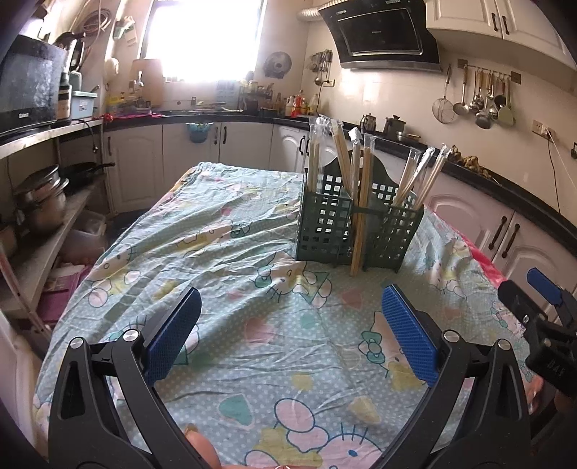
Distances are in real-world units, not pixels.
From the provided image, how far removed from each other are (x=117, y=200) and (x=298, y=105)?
164.0 cm

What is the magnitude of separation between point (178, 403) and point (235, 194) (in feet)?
1.457

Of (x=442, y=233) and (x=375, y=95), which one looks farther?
(x=375, y=95)

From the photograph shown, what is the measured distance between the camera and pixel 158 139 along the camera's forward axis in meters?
1.172

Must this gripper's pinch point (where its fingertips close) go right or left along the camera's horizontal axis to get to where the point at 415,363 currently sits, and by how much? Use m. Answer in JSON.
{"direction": "right", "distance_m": 0.051}

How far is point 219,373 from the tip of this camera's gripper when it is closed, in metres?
0.109

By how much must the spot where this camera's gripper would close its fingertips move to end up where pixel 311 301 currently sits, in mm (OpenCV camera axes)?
(27, 50, 123)

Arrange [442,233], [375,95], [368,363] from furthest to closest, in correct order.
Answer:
1. [375,95]
2. [442,233]
3. [368,363]

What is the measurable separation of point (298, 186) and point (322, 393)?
1.722 ft

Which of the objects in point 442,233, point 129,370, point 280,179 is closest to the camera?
point 129,370

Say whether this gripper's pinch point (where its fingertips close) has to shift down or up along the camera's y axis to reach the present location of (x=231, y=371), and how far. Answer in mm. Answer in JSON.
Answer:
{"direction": "down", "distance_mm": 88}

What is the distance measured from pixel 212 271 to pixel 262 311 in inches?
3.41

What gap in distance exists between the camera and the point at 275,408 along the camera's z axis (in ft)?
0.447

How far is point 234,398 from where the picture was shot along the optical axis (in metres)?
0.139

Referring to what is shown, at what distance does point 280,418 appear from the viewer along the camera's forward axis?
128 mm

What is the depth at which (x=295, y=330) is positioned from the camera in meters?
0.211

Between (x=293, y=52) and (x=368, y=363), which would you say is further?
(x=293, y=52)

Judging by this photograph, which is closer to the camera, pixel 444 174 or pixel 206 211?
pixel 206 211

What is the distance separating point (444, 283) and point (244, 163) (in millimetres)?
1547

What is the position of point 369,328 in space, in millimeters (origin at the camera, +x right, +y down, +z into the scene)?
(91, 111, 220)

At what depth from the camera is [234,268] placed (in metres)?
0.284

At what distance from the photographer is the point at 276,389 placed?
5.99 inches

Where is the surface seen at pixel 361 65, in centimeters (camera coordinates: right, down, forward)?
(56.3, -126.7, 130.7)

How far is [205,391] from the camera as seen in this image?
0.138 metres

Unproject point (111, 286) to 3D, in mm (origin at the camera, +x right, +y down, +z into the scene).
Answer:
(-224, 72, 209)

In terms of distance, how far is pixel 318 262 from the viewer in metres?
0.320

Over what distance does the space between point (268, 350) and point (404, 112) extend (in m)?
1.569
